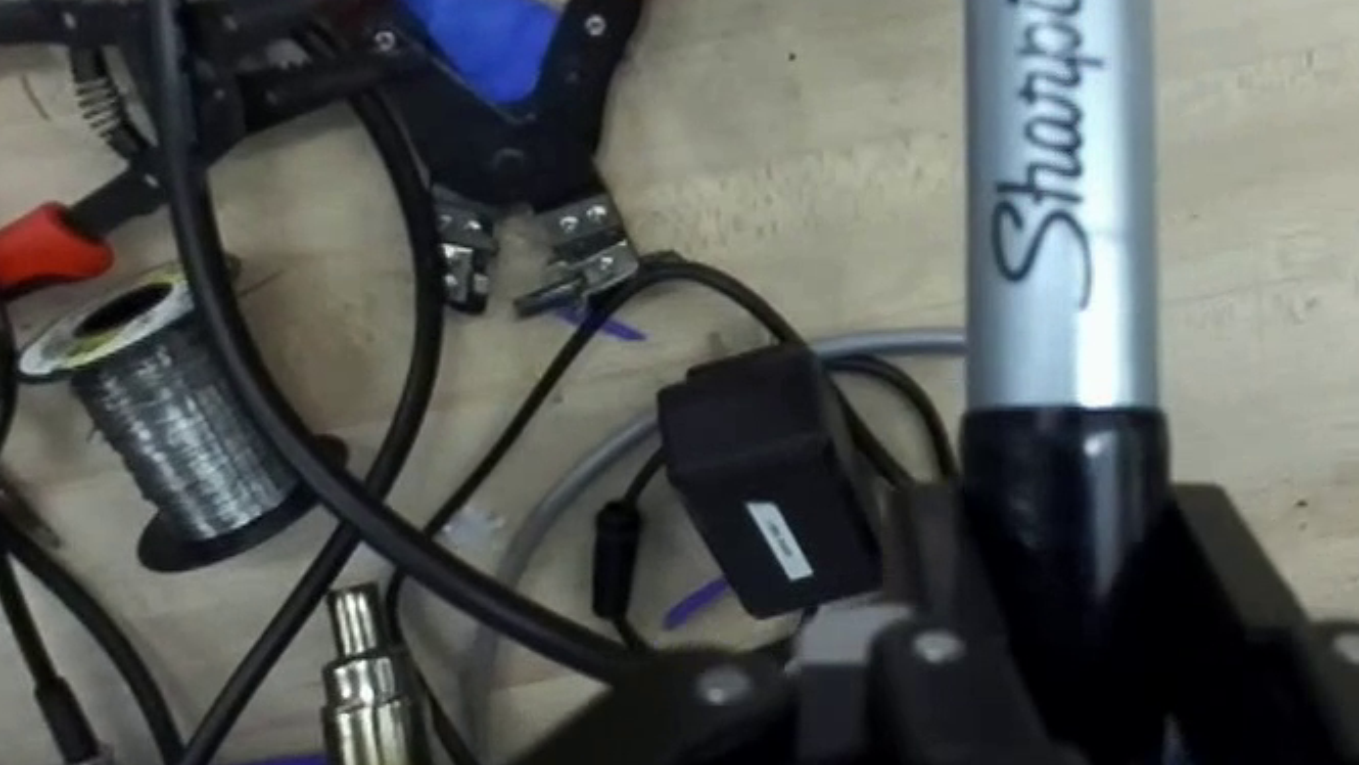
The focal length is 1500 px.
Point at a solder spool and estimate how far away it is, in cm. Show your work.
Location: (125, 352)
Edges: (92, 305), (236, 553)
Size in the image = √((236 − 92)² + (553 − 305)²) = 287 px
True size ≈ 6.4 cm
Depth = focal length × true size / size in the image = 1500 × 6.4 / 287 = 33.4 cm
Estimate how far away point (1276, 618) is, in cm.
13.6
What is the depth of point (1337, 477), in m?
0.399
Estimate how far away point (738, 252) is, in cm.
36.3
